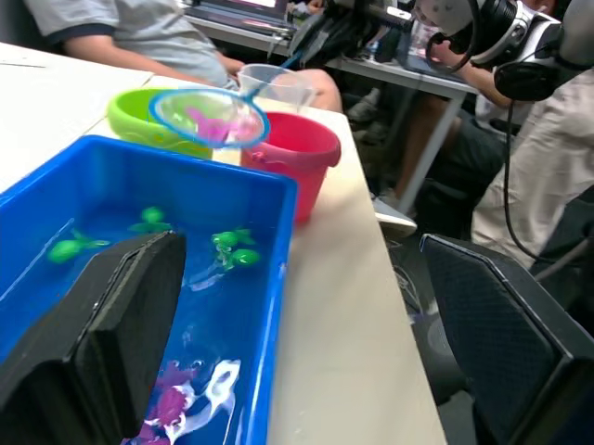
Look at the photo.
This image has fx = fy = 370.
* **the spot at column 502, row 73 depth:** 37.4 centimeters
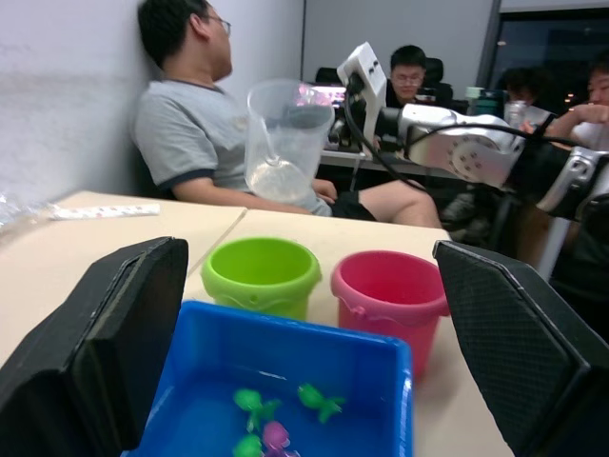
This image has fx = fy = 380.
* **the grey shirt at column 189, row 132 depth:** 90.6 centimeters
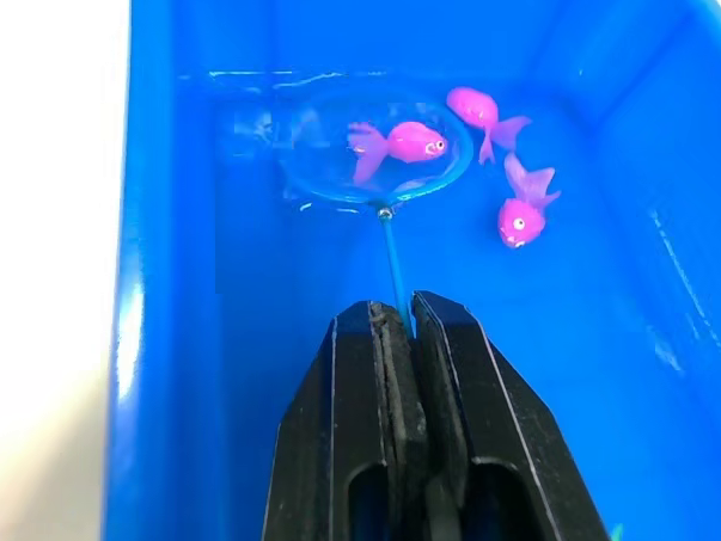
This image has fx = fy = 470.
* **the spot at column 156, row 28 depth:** 11.2 centimeters
